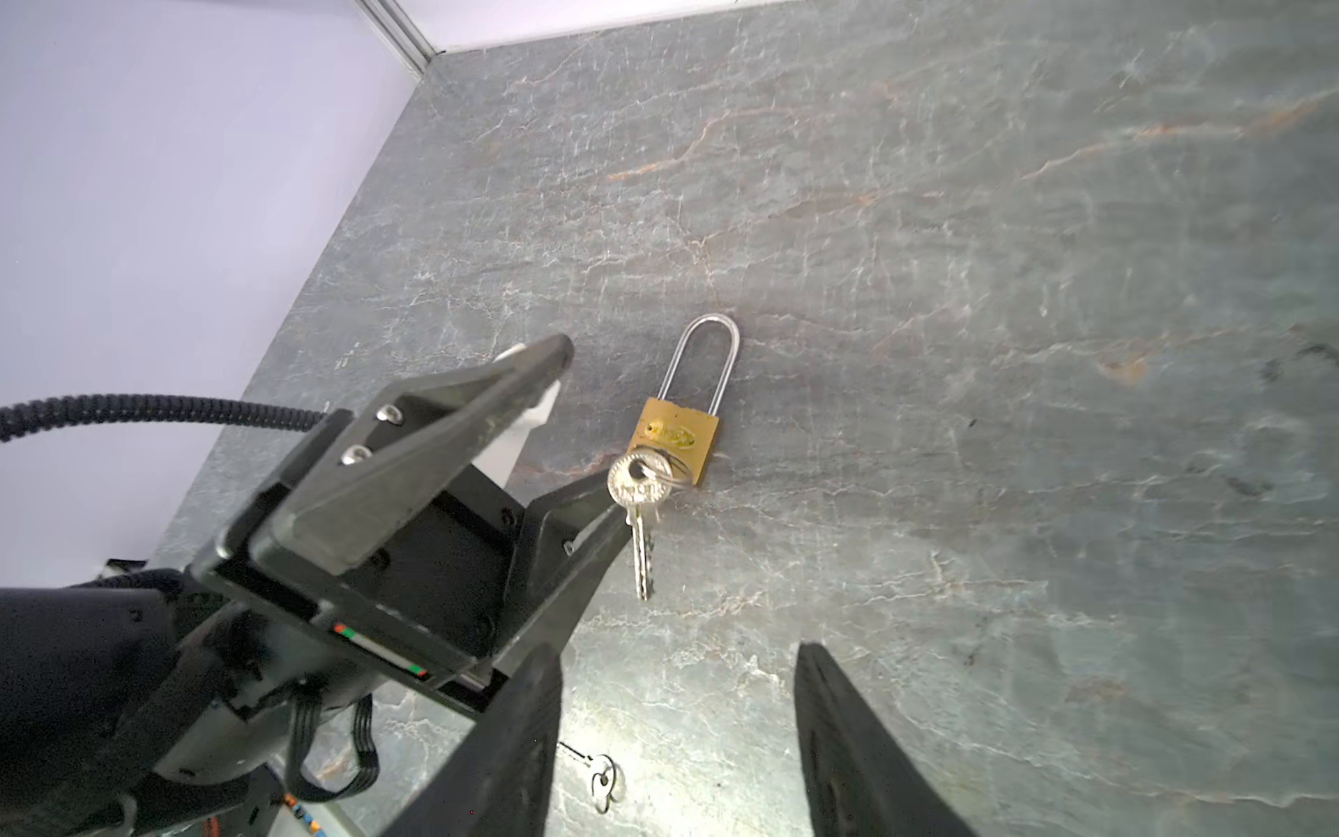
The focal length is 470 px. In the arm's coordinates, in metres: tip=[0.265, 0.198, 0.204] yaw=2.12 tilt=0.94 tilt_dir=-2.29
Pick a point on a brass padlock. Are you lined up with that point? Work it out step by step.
Brass padlock: at (676, 428)
Going straight down, the gripper lands at: (802, 639)
Gap right in the image: about -0.066 m
Gap up in the image: about 0.119 m
Image right, in the arm's axes = (cos(yaw), sin(yaw)) = (cos(2.12), sin(2.12)) = (-0.522, 0.853)
Image up, in the arm's axes = (-sin(yaw), cos(yaw)) = (-0.853, -0.522)
Move = gap right * image right + gap up * image up = -0.066 * (-0.522, 0.853) + 0.119 * (-0.853, -0.522) = (-0.067, -0.118) m
Target = tip + move = (0.265, 0.198) + (-0.067, -0.118) = (0.198, 0.080) m
Length of the move = sqrt((-0.067)^2 + (-0.118)^2) = 0.136 m
Lined up (within 0.02 m)? 0.136 >= 0.02, so no
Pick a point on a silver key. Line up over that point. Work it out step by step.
Silver key: at (639, 486)
Going straight down, the gripper lands at: (802, 639)
Gap right in the image: about -0.023 m
Gap up in the image: about 0.045 m
Image right, in the arm's axes = (cos(yaw), sin(yaw)) = (cos(2.12), sin(2.12)) = (-0.522, 0.853)
Image up, in the arm's axes = (-sin(yaw), cos(yaw)) = (-0.853, -0.522)
Move = gap right * image right + gap up * image up = -0.023 * (-0.522, 0.853) + 0.045 * (-0.853, -0.522) = (-0.026, -0.043) m
Target = tip + move = (0.265, 0.198) + (-0.026, -0.043) = (0.239, 0.155) m
Length of the move = sqrt((-0.026)^2 + (-0.043)^2) = 0.050 m
Lined up before the move (within 0.02 m)? 0.050 >= 0.02, so no
